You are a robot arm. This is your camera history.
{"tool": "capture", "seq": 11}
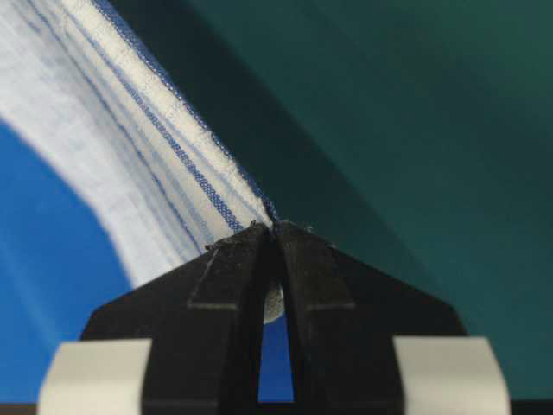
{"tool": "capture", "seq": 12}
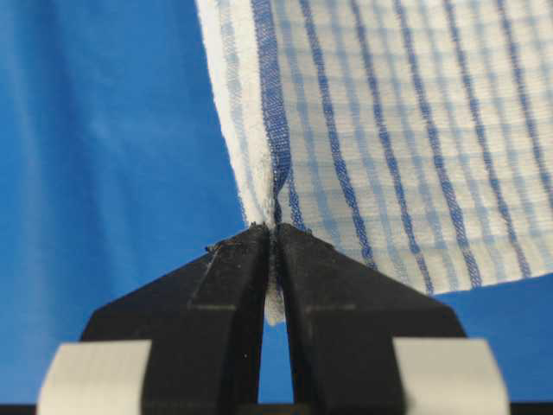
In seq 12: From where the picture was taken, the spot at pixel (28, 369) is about 27.6cm away.
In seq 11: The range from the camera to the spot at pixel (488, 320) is 22.1cm.
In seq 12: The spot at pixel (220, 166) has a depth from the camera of 28.1cm.
